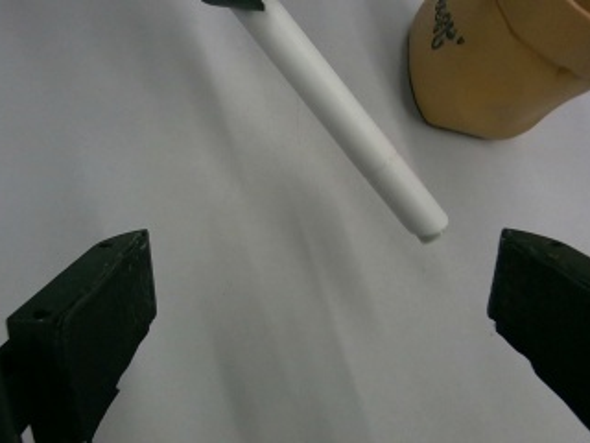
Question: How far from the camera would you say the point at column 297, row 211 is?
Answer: I'd estimate 6 inches.

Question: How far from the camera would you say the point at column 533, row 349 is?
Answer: I'd estimate 3 inches.

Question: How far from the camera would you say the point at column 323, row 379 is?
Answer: I'd estimate 6 inches.

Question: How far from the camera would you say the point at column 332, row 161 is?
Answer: I'd estimate 7 inches.

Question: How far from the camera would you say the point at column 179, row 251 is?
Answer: I'd estimate 6 inches.

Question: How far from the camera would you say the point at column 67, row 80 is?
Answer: I'd estimate 6 inches.

